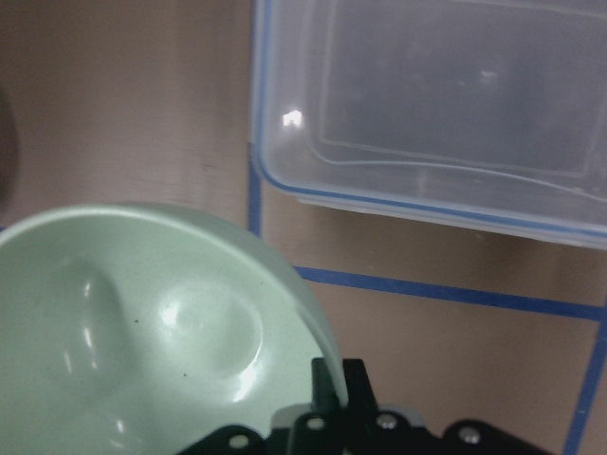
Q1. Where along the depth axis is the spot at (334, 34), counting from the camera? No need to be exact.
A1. 0.27 meters or so.

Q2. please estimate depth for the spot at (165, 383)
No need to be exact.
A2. Around 0.19 meters.

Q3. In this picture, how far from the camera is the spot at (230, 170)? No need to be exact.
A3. About 0.30 meters from the camera.

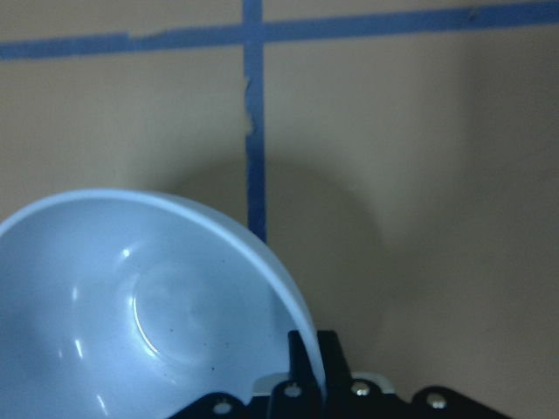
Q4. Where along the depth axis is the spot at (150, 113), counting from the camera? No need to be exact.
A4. 0.22 meters or so.

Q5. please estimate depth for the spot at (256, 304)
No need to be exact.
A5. Around 0.19 meters.

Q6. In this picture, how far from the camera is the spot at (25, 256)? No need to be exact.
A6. About 0.17 meters from the camera.

